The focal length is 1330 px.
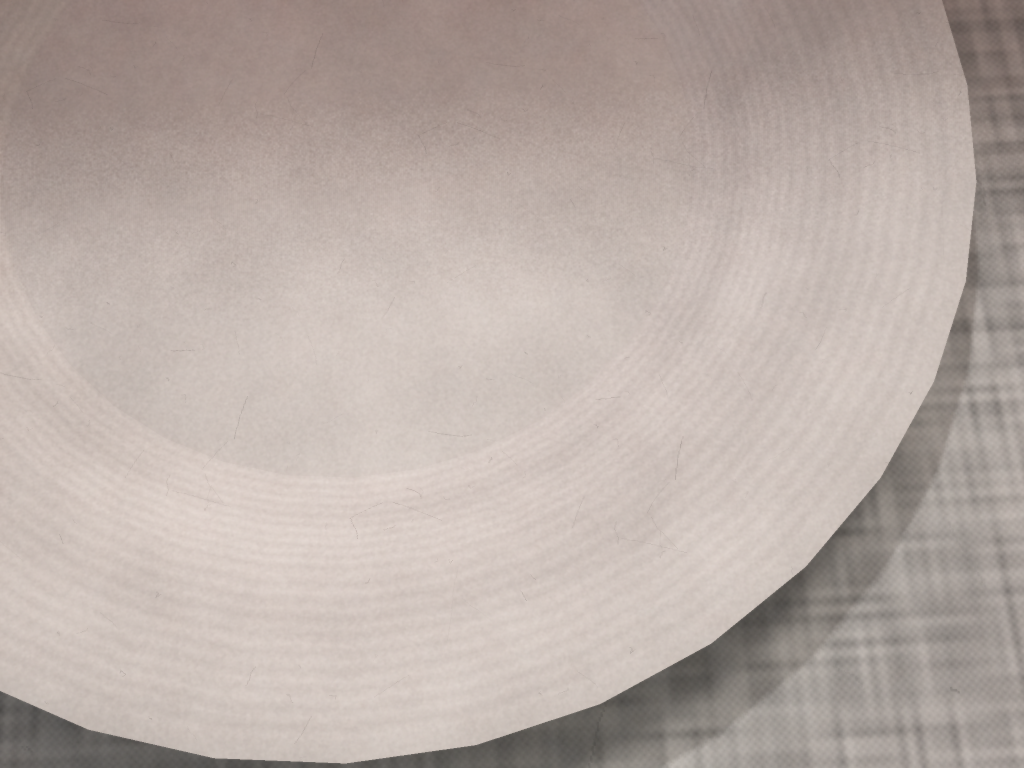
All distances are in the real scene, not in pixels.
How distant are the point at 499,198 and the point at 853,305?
0.07 metres

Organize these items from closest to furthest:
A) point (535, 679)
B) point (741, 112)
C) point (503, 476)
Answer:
point (535, 679)
point (503, 476)
point (741, 112)

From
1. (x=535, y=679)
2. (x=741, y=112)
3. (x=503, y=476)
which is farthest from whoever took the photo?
(x=741, y=112)

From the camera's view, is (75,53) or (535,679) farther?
(75,53)

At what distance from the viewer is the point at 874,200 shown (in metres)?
0.23

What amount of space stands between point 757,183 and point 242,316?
0.09m

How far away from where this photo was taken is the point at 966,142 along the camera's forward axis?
0.23 m

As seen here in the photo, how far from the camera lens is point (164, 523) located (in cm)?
21.4

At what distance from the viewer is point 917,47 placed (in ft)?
0.78

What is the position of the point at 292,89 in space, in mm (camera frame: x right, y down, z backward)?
(-41, -55, -248)

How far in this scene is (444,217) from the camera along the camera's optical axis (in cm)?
23.9

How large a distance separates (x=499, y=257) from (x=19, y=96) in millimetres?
95

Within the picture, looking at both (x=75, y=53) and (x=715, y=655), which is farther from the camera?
(x=75, y=53)

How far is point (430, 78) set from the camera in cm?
24.9

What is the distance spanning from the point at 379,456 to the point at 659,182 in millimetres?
71

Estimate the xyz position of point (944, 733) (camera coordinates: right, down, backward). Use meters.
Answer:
(0.069, 0.056, -0.212)

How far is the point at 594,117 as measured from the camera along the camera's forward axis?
24.6 cm

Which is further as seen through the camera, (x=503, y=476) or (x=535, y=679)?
(x=503, y=476)

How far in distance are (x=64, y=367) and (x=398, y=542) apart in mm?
66

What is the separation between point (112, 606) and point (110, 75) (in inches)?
4.04

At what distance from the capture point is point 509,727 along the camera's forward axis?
196 mm

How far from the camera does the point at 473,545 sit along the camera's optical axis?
212mm

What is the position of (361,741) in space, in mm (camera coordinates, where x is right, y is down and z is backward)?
(-22, 52, -195)
